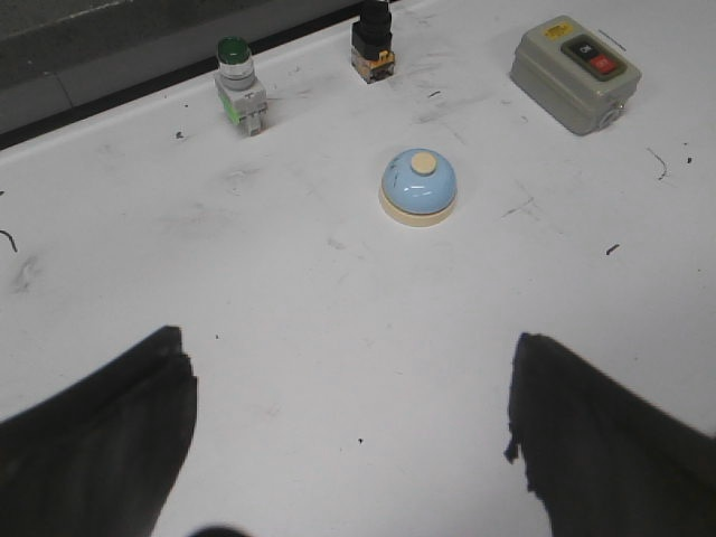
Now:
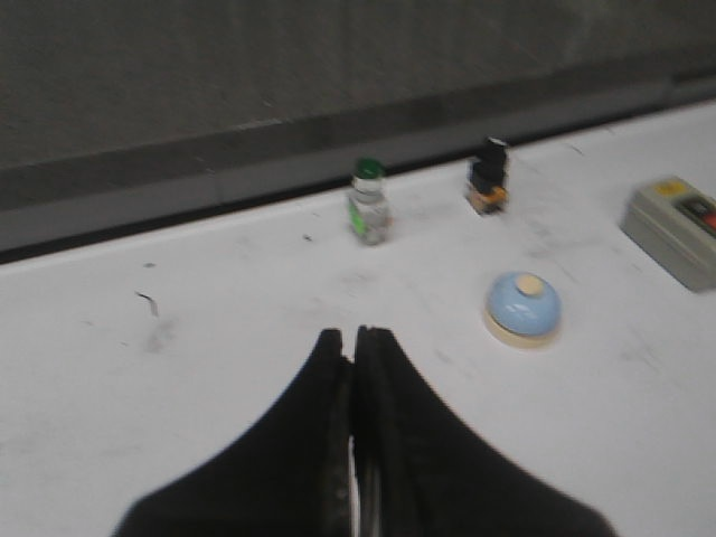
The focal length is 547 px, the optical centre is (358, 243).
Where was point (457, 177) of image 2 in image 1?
[341, 40]
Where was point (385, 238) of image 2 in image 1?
[266, 124]
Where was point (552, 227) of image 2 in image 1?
[442, 86]
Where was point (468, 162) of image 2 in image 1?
[351, 23]
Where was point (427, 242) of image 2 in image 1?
[313, 121]
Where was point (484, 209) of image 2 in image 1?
[372, 76]
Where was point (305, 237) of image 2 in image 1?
[177, 134]
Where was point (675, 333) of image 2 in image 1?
[562, 184]
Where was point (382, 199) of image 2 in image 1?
[254, 82]
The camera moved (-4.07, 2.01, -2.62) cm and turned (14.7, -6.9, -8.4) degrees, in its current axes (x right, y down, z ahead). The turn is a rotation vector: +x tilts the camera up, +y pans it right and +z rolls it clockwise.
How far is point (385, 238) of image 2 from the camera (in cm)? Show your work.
Match in image 1: (266, 124)
Lens distortion: small
Corrected for the turn = (266, 124) rotated by (-14.7, 6.9, 8.4) degrees = (342, 259)
Disparity in x = 342 - 385 = -43 px
Pixels from centre = 342 - 358 = -16 px
Depth = (focal length * move right - pixels from centre * move ahead) / disparity = (547 * (-4.07) - (-16) * (-2.62)) / (-43) = (-2226.29 - 41.92) / (-43) = -2268.21 / (-43) = 52.7 cm
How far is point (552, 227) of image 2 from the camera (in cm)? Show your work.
Match in image 1: (442, 86)
Lens distortion: small
Corrected for the turn = (442, 86) rotated by (-14.7, 6.9, 8.4) degrees = (519, 246)
Disparity in x = 519 - 552 = -33 px
Pixels from centre = 519 - 358 = 161 px
Depth = (focal length * move right - pixels from centre * move ahead) / disparity = (547 * (-4.07) - 161 * (-2.62)) / (-33) = (-2226.29 - (-421.82)) / (-33) = -1804.47 / (-33) = 54.7 cm
